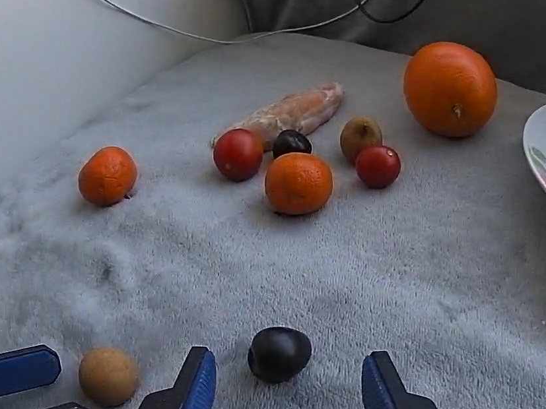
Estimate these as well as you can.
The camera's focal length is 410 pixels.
If the camera swivels sideways, in which direction, left or right, is the small brownish fruit near column 360, row 136 lost before it is ever centred?
left

Which of the small brownish fruit near column 360, row 136 or the dark plum could a straight wire from the camera reach only using the longer length?
the small brownish fruit

If an ultrasonic sensor beside the lens pinged both, which echo would return last: the dark plum or the small brownish fruit near column 360, row 136?
the small brownish fruit

Starting a slow upward pan at the bottom of the picture, which would a viewer see before the other: the small brownish fruit near column 360, row 136 or the dark plum?
the dark plum

